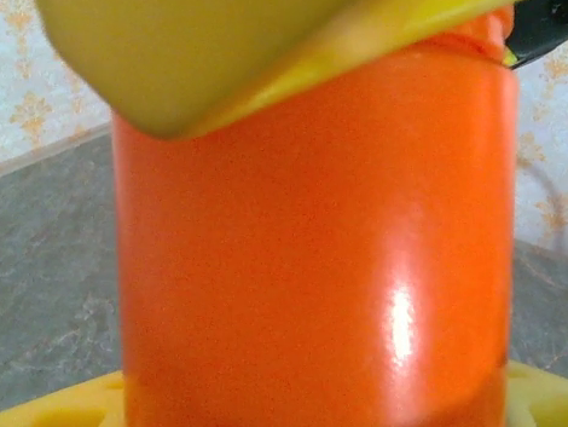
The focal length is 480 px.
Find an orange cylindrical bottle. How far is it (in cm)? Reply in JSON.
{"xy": [317, 247], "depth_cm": 5.0}
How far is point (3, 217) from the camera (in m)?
0.45
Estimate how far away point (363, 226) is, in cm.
5.0
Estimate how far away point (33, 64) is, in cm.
55.4
